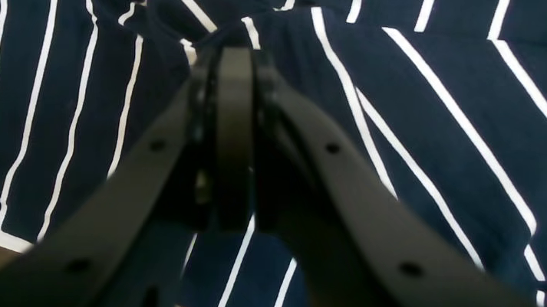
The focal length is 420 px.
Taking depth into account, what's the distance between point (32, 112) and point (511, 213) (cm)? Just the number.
22.2
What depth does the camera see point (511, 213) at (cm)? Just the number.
17.1
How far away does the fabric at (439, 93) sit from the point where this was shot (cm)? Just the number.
16.3
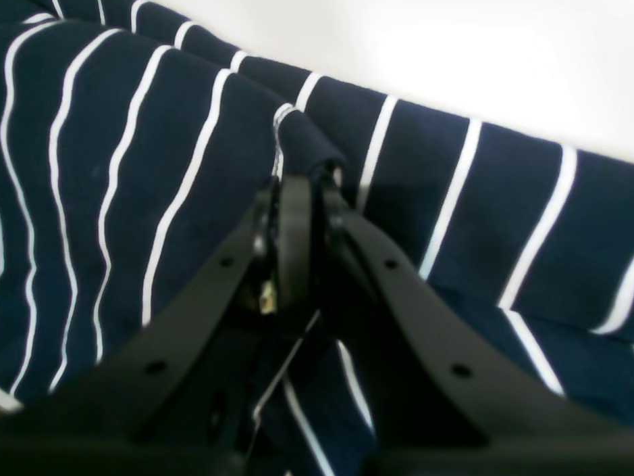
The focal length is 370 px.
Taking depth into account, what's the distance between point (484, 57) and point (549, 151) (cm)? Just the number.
3.6
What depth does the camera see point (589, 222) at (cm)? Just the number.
11.3
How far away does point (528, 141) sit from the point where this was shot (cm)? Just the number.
11.7
